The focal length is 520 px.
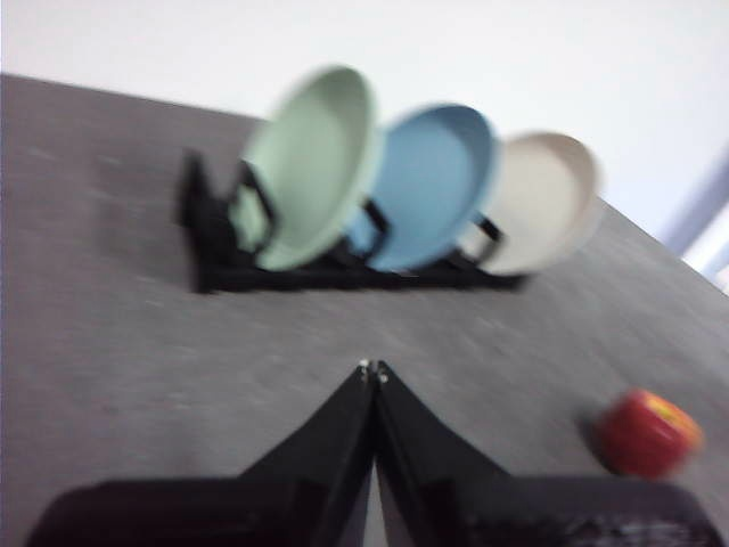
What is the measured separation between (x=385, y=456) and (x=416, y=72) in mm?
871

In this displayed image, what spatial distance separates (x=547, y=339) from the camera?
579mm

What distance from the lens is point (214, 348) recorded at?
1.336ft

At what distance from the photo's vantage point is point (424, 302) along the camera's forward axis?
1.809ft

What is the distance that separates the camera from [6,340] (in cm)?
35.0

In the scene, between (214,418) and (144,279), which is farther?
(144,279)

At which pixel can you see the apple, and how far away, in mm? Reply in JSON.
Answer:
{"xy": [647, 431], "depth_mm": 417}

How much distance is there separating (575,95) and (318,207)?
799 millimetres

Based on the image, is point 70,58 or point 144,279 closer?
point 144,279

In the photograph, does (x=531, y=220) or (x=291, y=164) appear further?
(x=531, y=220)

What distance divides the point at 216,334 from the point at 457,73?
2.277 ft

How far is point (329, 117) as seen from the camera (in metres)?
0.494

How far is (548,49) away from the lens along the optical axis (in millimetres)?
948

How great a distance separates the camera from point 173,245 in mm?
491

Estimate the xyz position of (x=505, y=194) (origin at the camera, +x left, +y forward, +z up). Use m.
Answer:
(-0.170, 0.664, 0.103)

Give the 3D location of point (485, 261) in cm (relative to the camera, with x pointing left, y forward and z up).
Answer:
(-13.4, 61.2, 1.5)

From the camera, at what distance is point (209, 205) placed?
0.442 m

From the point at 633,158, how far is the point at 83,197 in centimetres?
121.5
